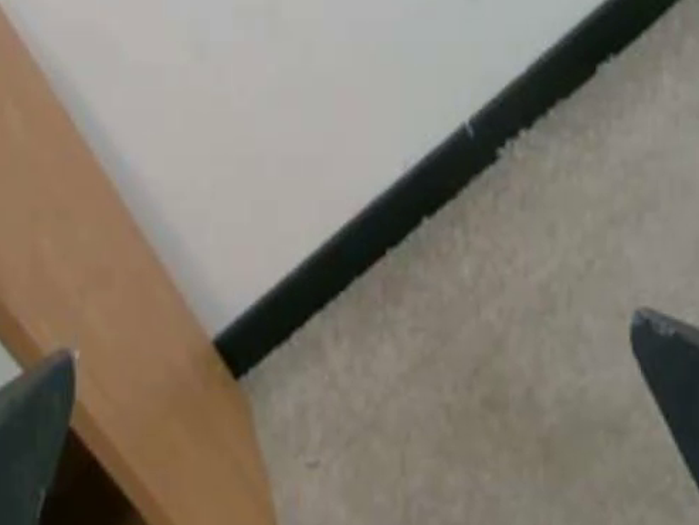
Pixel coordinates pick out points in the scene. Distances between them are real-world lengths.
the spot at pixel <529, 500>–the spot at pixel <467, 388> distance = 4.8 inches.
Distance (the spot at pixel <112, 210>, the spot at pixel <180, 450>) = 8.4 inches.
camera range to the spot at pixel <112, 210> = 25.4 inches.
